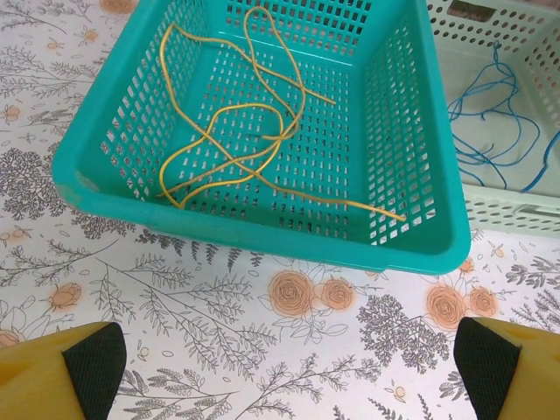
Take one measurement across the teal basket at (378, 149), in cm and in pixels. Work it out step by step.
Real size ≈ 26.9 cm
Opposite edges: (65, 136), (451, 136)
Size in pixels = 451 - 65 = 386 px
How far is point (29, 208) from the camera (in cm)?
28.0
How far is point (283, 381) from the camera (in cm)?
25.8
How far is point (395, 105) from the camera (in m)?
0.339
